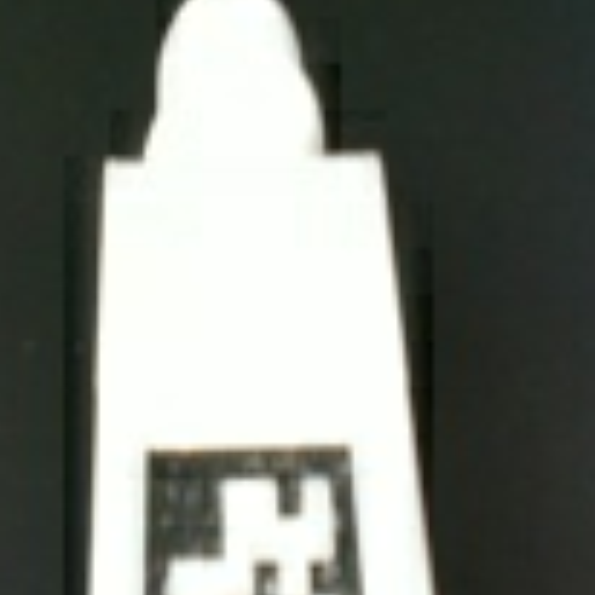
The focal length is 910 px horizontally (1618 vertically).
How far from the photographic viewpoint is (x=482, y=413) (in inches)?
6.27

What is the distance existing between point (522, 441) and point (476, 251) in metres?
0.026

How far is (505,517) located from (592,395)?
2.3 cm

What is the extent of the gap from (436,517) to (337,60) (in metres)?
0.067

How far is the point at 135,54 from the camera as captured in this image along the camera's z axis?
19.1cm

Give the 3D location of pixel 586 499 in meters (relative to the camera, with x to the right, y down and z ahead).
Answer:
(0.047, 0.019, 0.154)

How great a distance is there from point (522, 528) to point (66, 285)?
0.271 feet

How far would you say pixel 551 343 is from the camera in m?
0.167

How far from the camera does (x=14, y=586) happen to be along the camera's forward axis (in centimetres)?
13.8

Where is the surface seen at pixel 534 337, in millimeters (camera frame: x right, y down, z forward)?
(42, 4, 167)

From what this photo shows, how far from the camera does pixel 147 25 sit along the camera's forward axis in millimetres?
195

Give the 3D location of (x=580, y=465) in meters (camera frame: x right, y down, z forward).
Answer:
(0.047, 0.016, 0.156)

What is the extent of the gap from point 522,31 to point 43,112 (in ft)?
0.330

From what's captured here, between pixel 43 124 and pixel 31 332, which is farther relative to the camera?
pixel 43 124

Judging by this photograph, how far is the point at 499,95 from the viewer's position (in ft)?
0.631

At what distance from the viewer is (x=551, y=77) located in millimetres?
196

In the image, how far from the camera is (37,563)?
140 mm

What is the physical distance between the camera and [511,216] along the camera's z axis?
179 millimetres

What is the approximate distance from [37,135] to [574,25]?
11.3 cm
